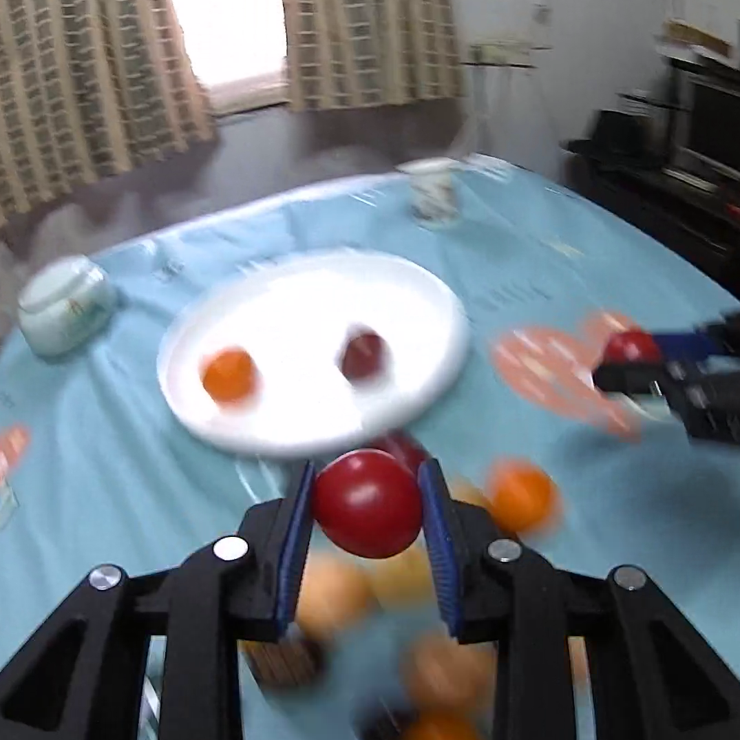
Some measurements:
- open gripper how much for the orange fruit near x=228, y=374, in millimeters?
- 42mm.
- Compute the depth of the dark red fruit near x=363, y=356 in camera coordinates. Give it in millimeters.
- 299mm.
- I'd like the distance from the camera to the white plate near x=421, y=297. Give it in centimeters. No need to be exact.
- 38cm.
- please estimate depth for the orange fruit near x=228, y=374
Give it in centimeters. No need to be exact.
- 30cm.
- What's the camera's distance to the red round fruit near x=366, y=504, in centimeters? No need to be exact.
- 10cm.
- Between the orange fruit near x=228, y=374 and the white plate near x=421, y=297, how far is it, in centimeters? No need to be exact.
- 18cm.
